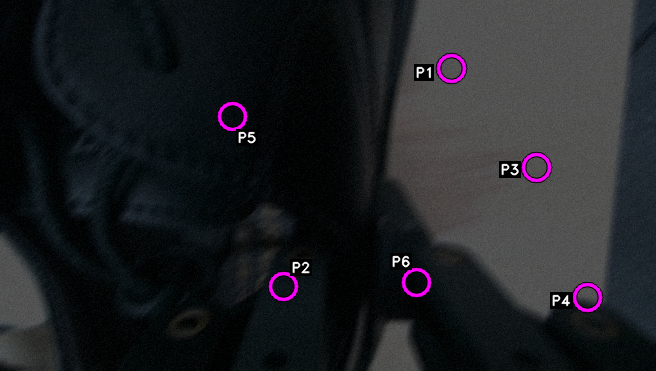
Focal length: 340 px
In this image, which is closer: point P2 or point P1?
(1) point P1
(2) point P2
(2)

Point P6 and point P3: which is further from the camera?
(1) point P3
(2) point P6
(1)

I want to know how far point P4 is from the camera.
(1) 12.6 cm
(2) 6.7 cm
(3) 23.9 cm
(3)

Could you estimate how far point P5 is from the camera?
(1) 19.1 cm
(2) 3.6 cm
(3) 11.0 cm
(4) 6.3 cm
(4)

